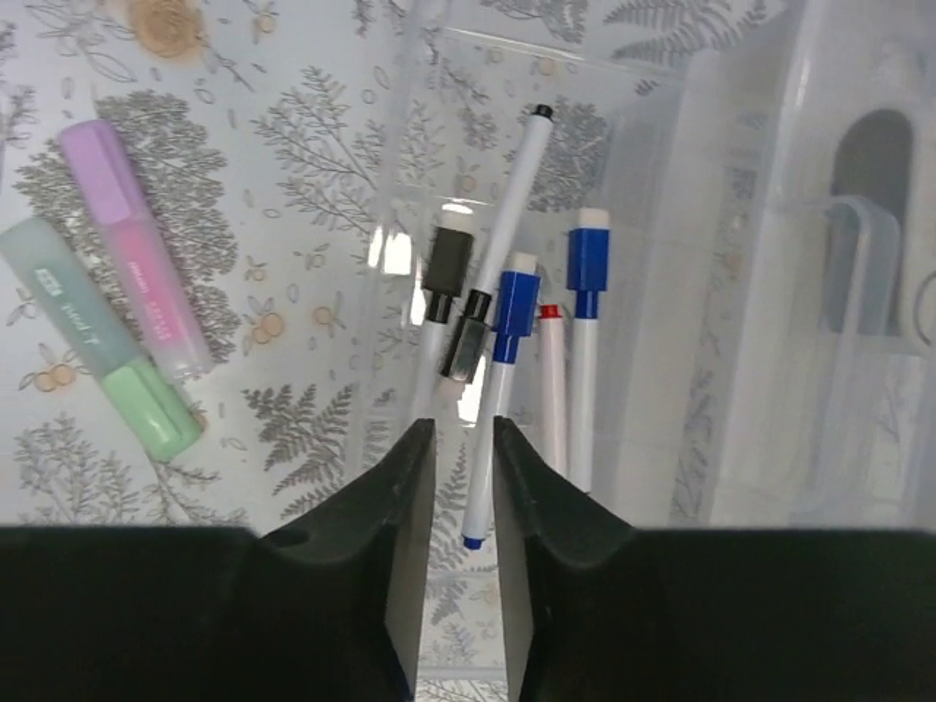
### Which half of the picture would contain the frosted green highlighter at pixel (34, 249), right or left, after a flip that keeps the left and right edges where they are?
Left.

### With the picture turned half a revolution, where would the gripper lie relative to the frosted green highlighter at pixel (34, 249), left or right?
Left.

